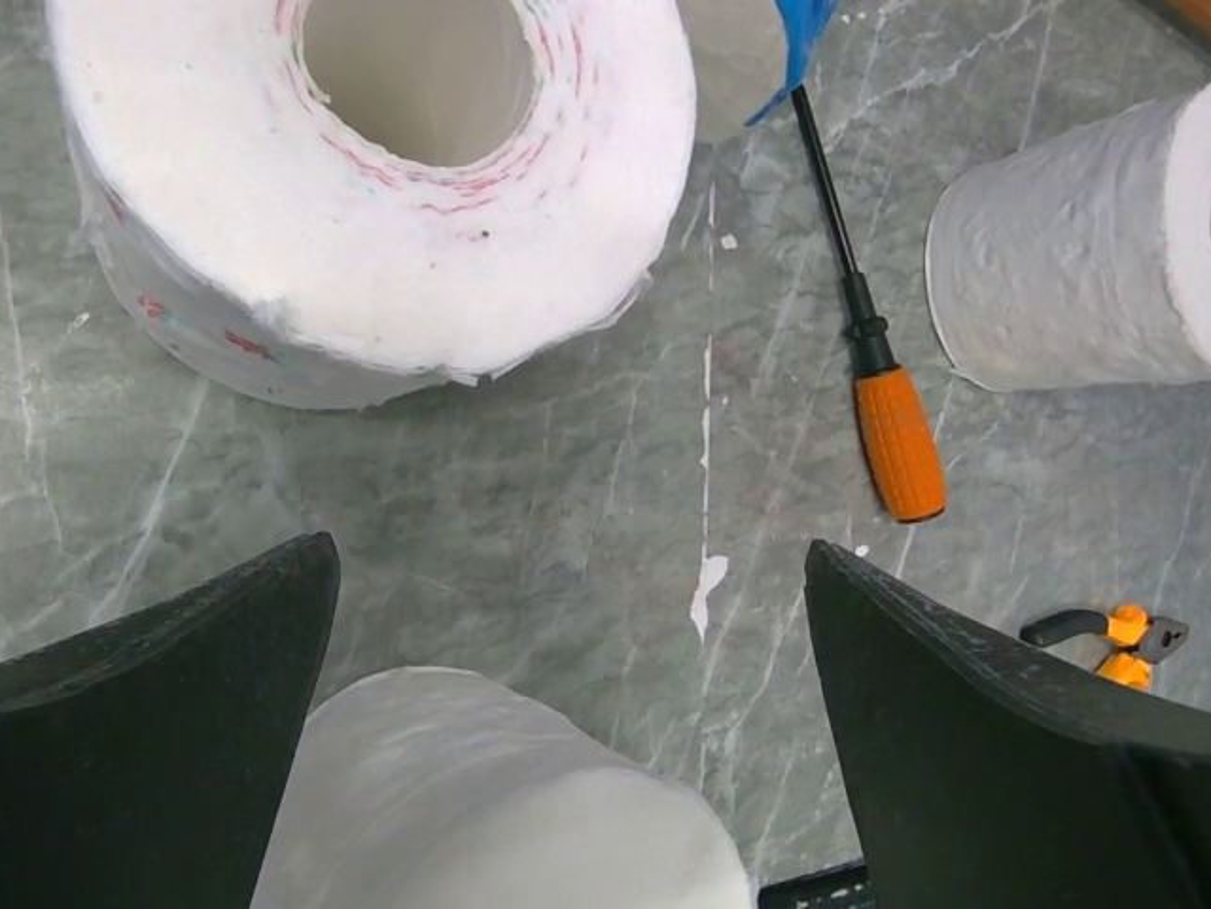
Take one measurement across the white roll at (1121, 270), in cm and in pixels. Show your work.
Real span ≈ 10.4 cm
Opposite edges: (1078, 130), (1155, 381)
Span in the image = √((1155 - 1078)² + (381 - 130)²) = 263 px
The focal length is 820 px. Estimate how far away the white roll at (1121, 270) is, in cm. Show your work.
Distance = focal length × real span / span in the image = 820 × 10.4 / 263 = 32.4 cm
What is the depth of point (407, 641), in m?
0.254
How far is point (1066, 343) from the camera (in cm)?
32.9
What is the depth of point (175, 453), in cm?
22.1
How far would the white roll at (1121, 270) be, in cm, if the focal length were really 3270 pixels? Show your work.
Distance = focal length × real span / span in the image = 3270 × 10.4 / 263 = 129.3 cm
